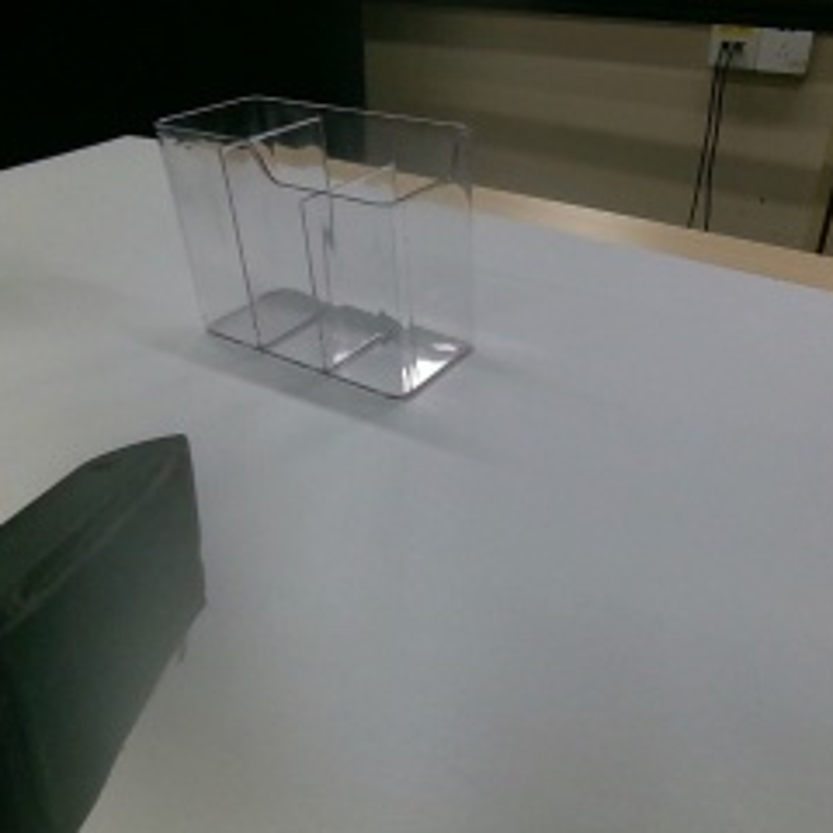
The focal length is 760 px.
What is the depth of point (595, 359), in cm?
34.4
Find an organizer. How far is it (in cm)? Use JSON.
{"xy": [314, 293], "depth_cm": 31.1}
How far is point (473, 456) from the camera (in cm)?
28.7
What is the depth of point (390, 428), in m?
0.302
